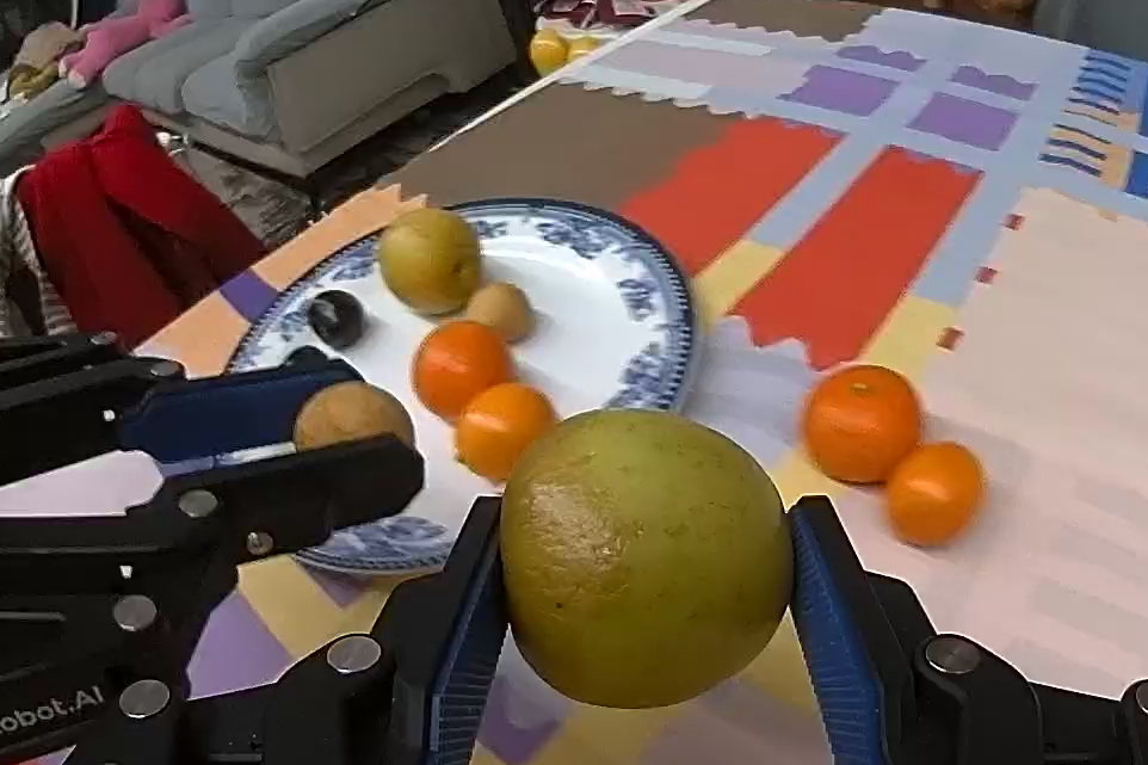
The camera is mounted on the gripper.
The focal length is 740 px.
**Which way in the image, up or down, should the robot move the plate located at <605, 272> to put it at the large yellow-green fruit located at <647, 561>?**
down

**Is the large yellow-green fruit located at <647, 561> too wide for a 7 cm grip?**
no

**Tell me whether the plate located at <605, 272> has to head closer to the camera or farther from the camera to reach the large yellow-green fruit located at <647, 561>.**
closer

